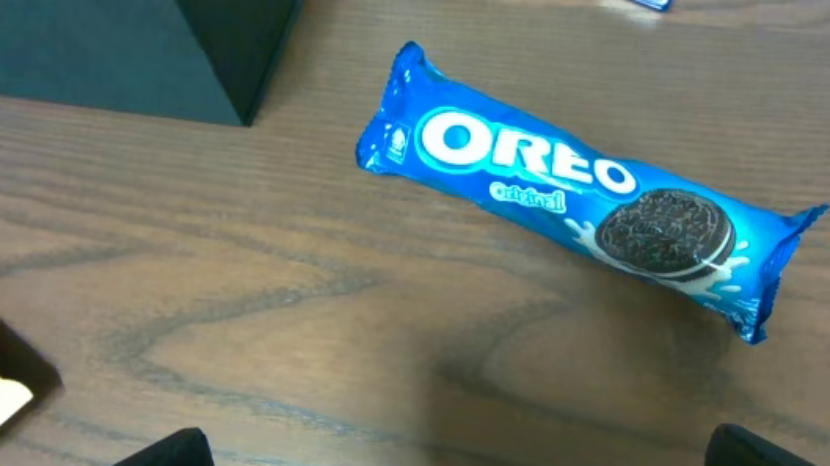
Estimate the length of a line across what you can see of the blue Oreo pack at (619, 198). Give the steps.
True size: about 16.9 cm
Edges: (385, 92), (780, 271)
Size in pixels = sqrt((780 - 385)^2 + (271 - 92)^2) = 434 px
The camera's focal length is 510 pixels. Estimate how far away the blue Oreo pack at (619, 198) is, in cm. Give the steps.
Distance = focal length * true size / size in pixels = 510 * 16.9 / 434 = 19.9 cm
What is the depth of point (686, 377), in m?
0.205
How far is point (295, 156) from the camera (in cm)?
24.8
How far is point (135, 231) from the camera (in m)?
0.231
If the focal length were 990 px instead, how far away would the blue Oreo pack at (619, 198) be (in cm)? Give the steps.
Distance = focal length * true size / size in pixels = 990 * 16.9 / 434 = 38.6 cm
